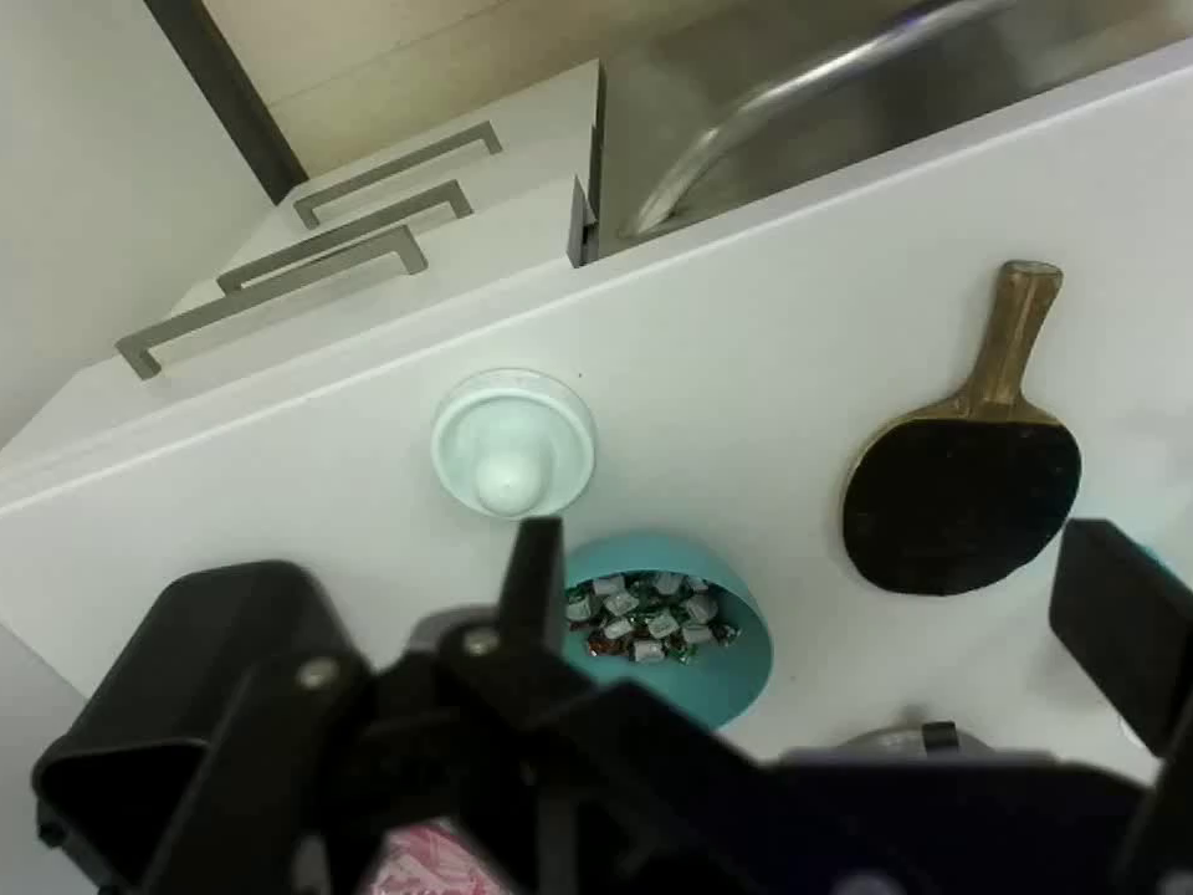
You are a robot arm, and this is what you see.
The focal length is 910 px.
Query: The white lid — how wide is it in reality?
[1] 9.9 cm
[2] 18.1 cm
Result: 1
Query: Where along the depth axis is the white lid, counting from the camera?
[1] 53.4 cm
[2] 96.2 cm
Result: 1
